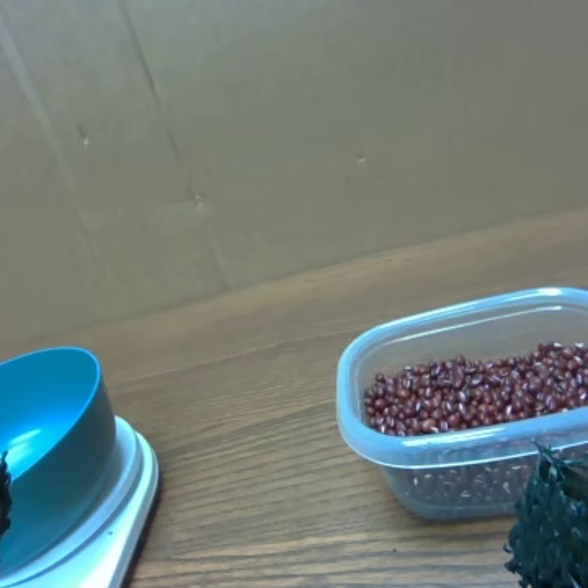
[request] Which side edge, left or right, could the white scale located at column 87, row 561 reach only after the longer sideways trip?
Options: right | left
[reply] right
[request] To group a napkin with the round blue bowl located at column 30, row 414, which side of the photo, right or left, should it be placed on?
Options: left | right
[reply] left
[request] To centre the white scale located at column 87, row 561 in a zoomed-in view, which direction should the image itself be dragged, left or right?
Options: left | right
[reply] right
